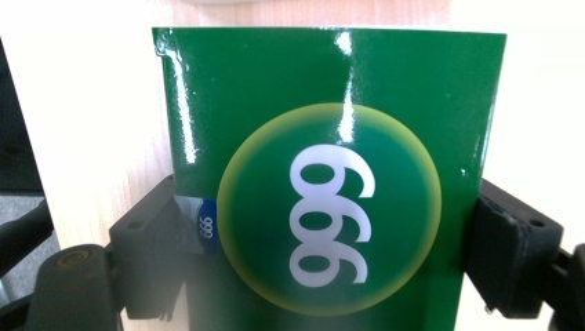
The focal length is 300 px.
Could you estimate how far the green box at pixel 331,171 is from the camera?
2.9 inches

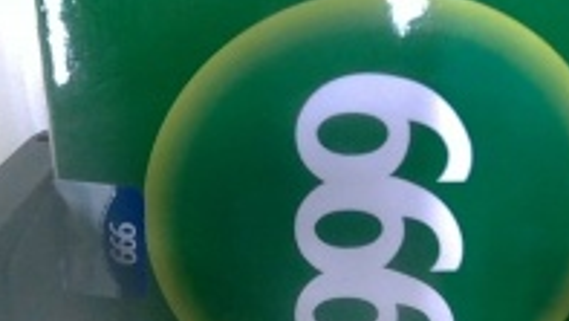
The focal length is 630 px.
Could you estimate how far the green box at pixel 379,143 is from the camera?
2.9 inches

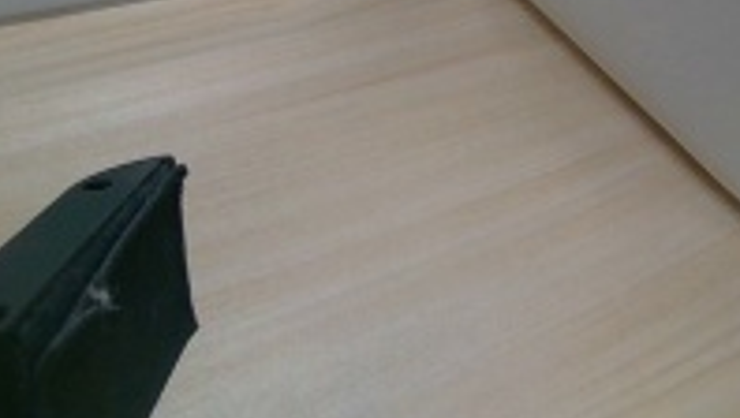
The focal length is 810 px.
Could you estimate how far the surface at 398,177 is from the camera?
8.3 inches

